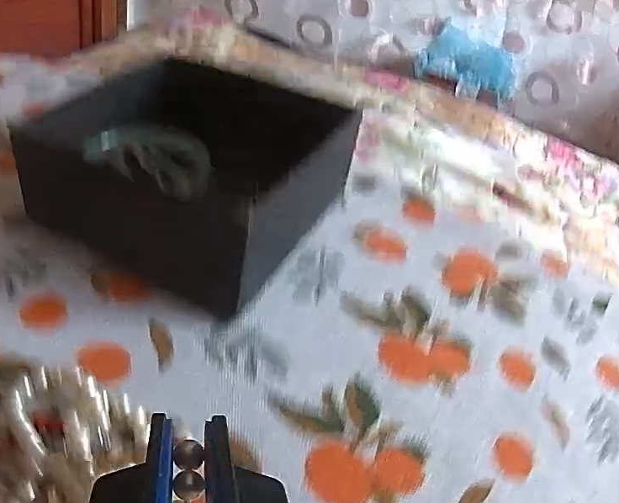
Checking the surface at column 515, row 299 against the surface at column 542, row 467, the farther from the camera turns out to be the surface at column 515, row 299.
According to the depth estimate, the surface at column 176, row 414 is 17.4 centimeters from the camera.
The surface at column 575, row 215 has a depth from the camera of 103.2 centimeters.
